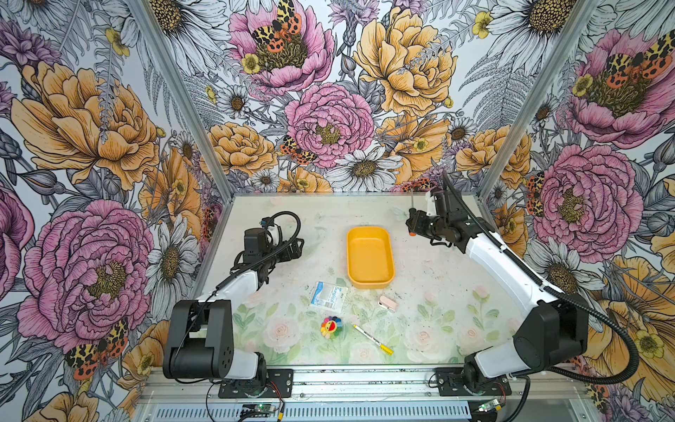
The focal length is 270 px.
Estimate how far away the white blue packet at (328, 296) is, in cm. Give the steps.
Physical span ≈ 8.7 cm
Edge pixels: (325, 309), (332, 284)
Apparent span = √((332 − 325)² + (309 − 284)²) = 26 px
Depth = focal length × physical span / apparent span = 270 × 8.7 / 26 = 90.3 cm
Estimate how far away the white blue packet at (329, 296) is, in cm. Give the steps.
Physical span ≈ 10.9 cm
Edge pixels: (314, 291), (344, 301)
Apparent span = √((344 − 314)² + (301 − 291)²) = 32 px
Depth = focal length × physical span / apparent span = 270 × 10.9 / 32 = 92.0 cm
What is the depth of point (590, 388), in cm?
73.6
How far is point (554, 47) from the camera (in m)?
0.81
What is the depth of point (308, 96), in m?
0.94
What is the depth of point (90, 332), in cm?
59.5
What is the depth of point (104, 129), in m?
0.63
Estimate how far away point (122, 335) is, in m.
0.68
